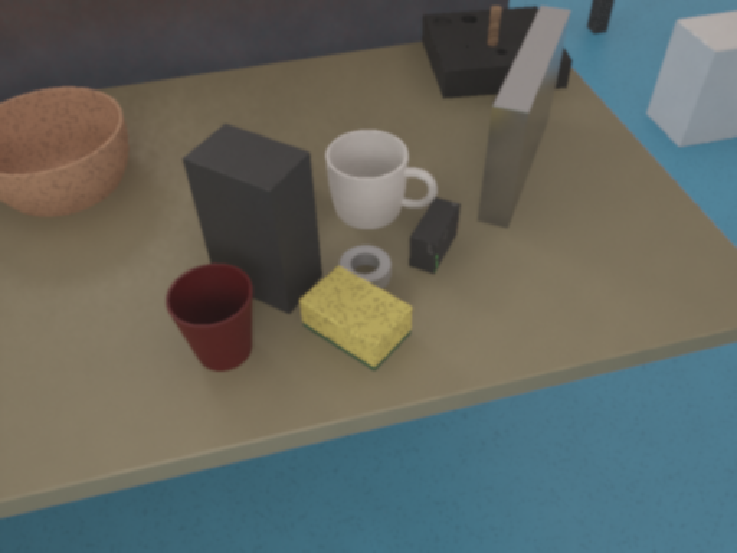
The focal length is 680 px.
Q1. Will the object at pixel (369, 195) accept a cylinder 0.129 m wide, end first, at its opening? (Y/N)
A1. N

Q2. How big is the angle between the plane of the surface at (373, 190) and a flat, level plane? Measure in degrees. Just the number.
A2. 89

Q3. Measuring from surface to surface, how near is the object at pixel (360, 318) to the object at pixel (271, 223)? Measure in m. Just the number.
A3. 0.020

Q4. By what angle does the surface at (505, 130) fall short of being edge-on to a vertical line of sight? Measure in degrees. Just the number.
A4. 0

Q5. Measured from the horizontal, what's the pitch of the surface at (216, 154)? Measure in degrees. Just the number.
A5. 0

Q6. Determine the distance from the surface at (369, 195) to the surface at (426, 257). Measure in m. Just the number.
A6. 0.095

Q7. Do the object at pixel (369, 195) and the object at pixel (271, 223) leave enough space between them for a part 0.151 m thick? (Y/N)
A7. N

